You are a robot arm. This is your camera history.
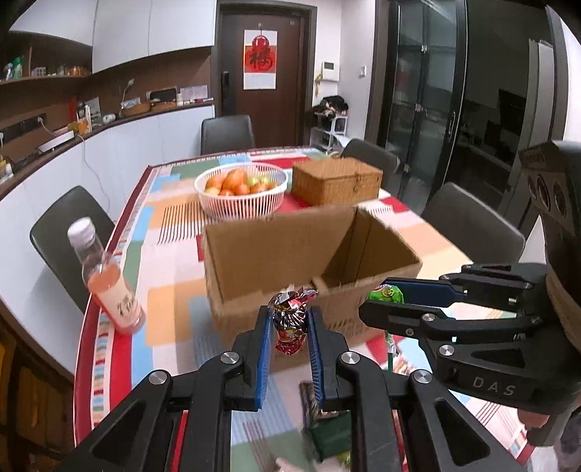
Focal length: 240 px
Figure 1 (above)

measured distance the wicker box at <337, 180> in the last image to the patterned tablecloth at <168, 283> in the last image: 0.472 metres.
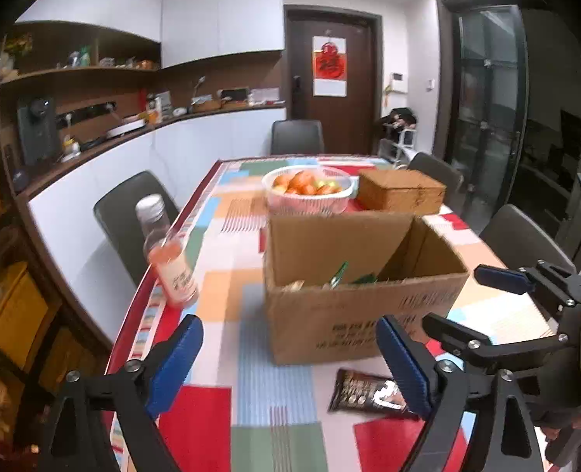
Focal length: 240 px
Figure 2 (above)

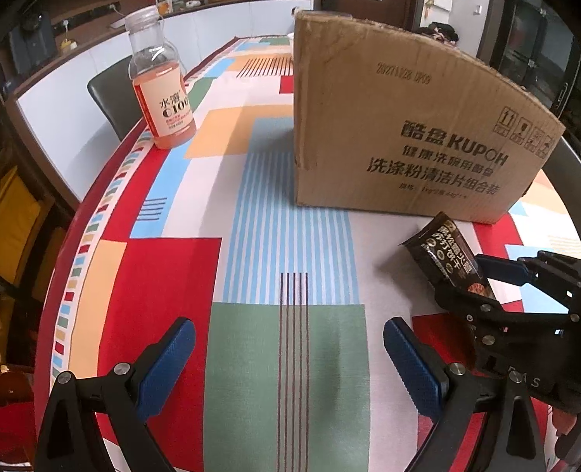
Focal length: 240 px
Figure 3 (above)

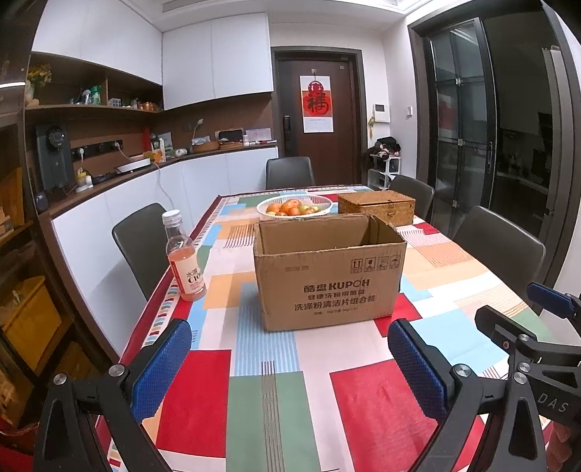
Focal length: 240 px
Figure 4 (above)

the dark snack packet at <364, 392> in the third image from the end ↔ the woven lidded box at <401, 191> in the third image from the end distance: 0.503 metres.
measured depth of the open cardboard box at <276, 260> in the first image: 0.356 metres.
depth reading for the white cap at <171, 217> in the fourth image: 0.414 metres.
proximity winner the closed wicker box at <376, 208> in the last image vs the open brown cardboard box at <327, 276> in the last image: The open brown cardboard box.
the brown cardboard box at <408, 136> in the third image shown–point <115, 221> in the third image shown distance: 0.275 metres.
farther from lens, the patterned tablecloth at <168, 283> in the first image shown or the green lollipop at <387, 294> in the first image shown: The patterned tablecloth.
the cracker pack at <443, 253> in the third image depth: 0.143 metres.
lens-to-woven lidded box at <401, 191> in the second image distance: 0.575 metres.
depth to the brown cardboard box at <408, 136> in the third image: 0.133 metres.
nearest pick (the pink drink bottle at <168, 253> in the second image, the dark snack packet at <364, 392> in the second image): The dark snack packet.
